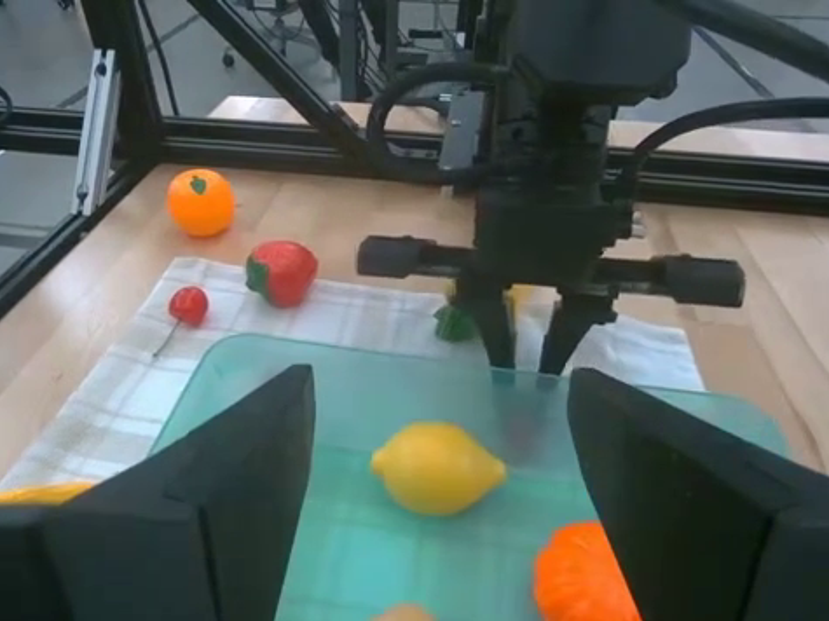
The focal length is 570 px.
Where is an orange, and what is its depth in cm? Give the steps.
Location: (199, 192)
Endpoints: (166, 203), (232, 203)
Size in pixels = 232 - 166 = 66 px
True size ≈ 5.1 cm
Depth = focal length × true size / size in pixels = 570 × 5.1 / 66 = 44.0 cm
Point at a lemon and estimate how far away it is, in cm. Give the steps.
Location: (437, 468)
Endpoints: (401, 429), (470, 505)
Size in pixels = √((470 - 401)² + (505 - 429)²) = 103 px
True size ≈ 4.8 cm
Depth = focal length × true size / size in pixels = 570 × 4.8 / 103 = 26.6 cm
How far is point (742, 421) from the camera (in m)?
0.242
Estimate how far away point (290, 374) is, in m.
0.103
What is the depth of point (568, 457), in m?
0.288
